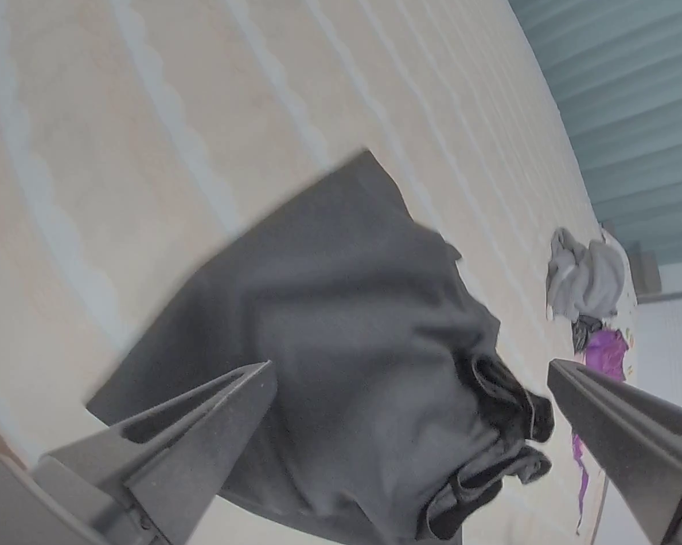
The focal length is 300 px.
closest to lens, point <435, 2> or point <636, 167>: Point <435, 2>
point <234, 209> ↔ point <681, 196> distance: 73.7 inches
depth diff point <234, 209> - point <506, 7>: -19.6 inches
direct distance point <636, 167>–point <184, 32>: 69.1 inches
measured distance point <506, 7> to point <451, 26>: 28.2 inches
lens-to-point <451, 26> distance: 13.4 inches
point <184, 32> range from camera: 5.5 inches
